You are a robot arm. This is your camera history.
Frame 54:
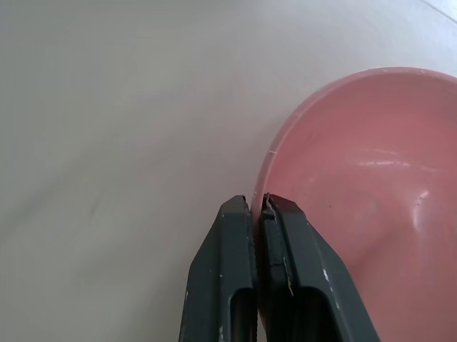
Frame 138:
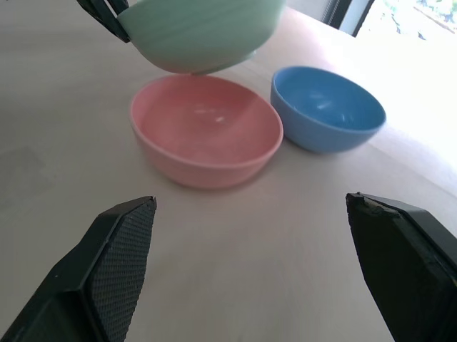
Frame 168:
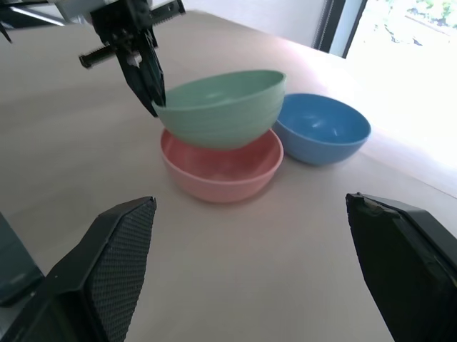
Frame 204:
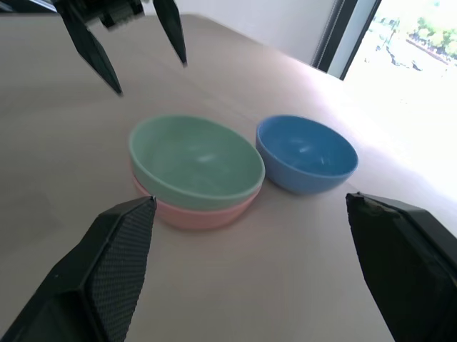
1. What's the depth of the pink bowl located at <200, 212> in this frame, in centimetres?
approx. 24.4 centimetres
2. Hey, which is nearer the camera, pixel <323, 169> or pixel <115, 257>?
pixel <115, 257>
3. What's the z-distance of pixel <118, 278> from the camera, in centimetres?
approx. 6.9 centimetres
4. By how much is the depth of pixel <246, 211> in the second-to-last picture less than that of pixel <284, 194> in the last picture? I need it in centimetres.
4.9 centimetres
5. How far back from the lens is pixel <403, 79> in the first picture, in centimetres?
approx. 10.4 centimetres
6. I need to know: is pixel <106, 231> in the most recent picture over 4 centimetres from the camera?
yes
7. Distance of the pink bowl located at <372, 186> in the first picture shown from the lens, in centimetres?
approx. 13.0 centimetres
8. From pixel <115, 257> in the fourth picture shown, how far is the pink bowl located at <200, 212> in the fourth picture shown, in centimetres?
approx. 17.7 centimetres
